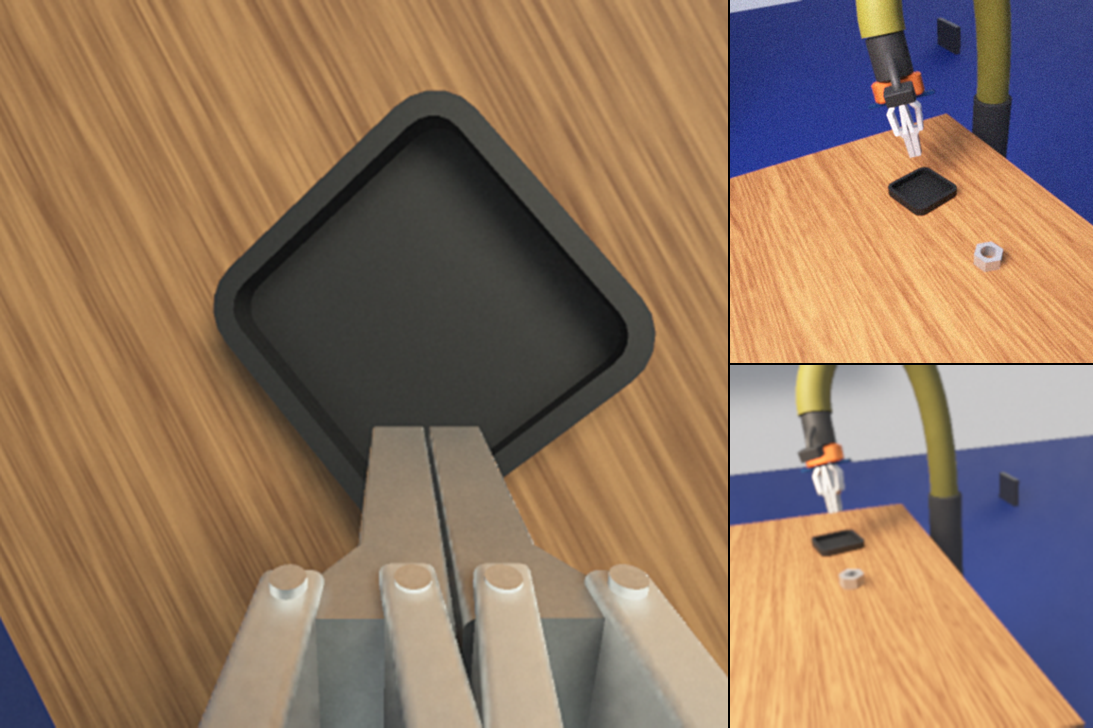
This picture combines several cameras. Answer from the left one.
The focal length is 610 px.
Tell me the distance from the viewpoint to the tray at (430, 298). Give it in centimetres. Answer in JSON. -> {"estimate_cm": 18.0}
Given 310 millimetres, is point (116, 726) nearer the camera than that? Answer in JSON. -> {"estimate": true}
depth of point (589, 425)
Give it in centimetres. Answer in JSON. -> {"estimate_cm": 17.6}
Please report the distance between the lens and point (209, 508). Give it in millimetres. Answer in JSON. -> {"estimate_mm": 207}
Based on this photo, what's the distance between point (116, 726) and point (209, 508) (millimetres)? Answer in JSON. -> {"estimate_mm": 93}
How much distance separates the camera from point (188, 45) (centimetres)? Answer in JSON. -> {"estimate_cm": 19.4}
